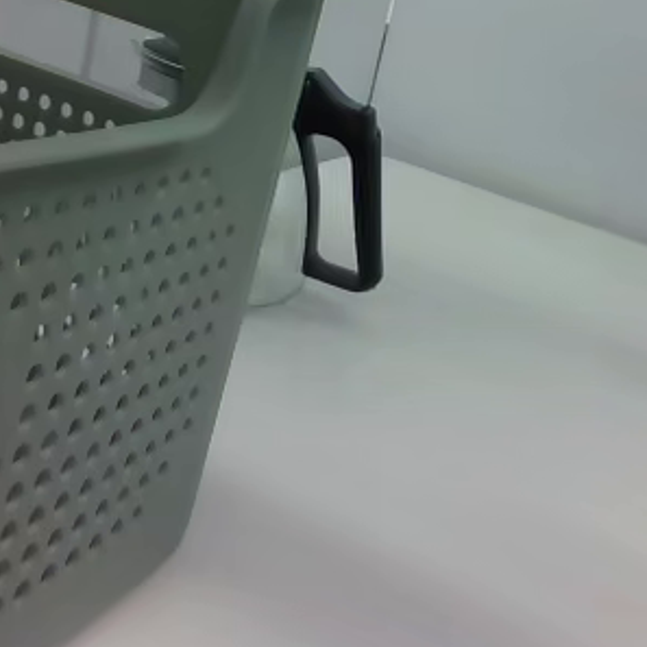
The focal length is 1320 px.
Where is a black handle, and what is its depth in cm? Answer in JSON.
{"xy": [327, 112], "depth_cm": 63.1}
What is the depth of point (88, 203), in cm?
30.7
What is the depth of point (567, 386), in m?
0.65
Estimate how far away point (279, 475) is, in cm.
50.0
